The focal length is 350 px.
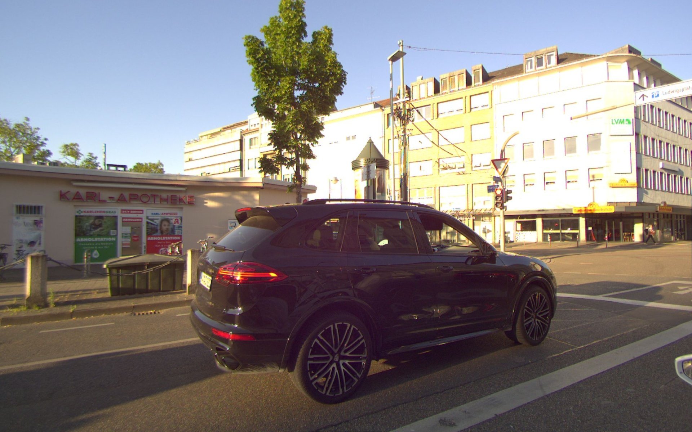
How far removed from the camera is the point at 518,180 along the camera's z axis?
119 ft

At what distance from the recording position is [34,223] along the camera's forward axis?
14392mm

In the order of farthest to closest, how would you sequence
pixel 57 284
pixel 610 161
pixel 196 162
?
pixel 196 162
pixel 610 161
pixel 57 284

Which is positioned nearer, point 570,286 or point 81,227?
point 570,286

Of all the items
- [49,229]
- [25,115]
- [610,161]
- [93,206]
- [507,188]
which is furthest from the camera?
[507,188]

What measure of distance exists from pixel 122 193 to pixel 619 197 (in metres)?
38.1

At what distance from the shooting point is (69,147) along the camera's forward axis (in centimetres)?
3601

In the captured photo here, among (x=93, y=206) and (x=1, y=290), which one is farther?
(x=93, y=206)

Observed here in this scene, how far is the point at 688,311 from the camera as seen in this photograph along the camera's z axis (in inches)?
240

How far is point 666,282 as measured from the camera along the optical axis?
9.06 m

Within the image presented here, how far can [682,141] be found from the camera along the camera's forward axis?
39.6 meters

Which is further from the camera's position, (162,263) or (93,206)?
(93,206)

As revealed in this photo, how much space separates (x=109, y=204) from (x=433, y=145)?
33511mm

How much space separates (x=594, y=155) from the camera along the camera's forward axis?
32558 millimetres

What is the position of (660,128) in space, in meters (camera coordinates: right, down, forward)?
(31.91, -8.87, 36.25)

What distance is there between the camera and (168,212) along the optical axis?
1726cm

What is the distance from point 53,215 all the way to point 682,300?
20.5m

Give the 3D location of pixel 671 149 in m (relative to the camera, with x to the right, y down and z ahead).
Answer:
(34.29, -7.04, 37.72)

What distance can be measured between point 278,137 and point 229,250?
767 cm

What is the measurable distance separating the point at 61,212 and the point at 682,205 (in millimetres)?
48230

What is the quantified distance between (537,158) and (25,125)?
44.1m

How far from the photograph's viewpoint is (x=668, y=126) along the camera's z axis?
37.8 meters

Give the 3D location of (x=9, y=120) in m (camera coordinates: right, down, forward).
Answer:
(-25.26, -7.03, 26.43)
